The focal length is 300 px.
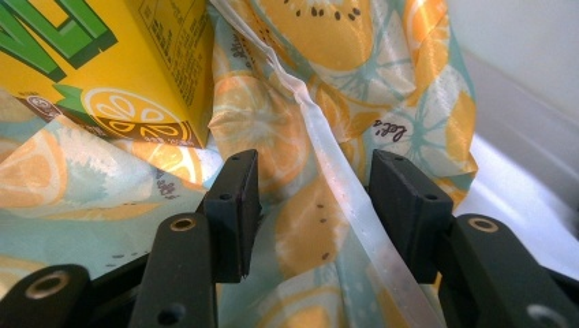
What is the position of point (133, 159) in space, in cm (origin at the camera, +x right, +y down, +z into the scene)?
(-5.1, -0.2, 9.7)

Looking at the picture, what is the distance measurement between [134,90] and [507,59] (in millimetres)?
103

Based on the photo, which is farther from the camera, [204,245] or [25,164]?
[25,164]

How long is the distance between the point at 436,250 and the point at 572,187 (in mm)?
84

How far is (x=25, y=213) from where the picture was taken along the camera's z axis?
0.09 m

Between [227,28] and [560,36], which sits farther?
[227,28]

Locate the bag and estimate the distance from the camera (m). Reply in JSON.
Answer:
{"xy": [301, 226], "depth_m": 0.082}

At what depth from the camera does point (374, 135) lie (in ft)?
0.31

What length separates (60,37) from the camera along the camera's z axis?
7.2cm

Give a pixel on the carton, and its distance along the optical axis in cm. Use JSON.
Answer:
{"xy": [103, 75], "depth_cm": 8.2}

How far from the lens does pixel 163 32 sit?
76 mm

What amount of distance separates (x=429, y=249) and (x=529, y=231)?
0.06 m

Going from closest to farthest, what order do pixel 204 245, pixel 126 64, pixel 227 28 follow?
pixel 204 245, pixel 126 64, pixel 227 28

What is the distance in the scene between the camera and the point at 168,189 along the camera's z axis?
0.09 m

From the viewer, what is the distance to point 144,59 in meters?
0.07

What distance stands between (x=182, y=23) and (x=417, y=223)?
83 millimetres

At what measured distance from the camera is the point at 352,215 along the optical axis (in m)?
0.08

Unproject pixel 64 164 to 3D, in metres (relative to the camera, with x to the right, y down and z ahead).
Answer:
(-0.068, 0.000, 0.090)

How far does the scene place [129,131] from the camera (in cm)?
10.0
